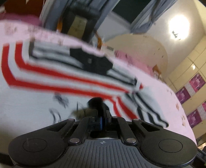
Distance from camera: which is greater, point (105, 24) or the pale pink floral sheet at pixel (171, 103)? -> Point (105, 24)
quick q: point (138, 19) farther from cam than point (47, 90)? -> Yes
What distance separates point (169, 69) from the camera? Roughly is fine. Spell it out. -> Two hundred twenty-eight centimetres
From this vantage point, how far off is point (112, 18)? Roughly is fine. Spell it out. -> One hundred twenty-four centimetres
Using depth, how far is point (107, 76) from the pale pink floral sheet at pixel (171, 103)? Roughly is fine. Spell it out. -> Fifty-four centimetres
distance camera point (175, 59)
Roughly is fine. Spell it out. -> Two hundred one centimetres
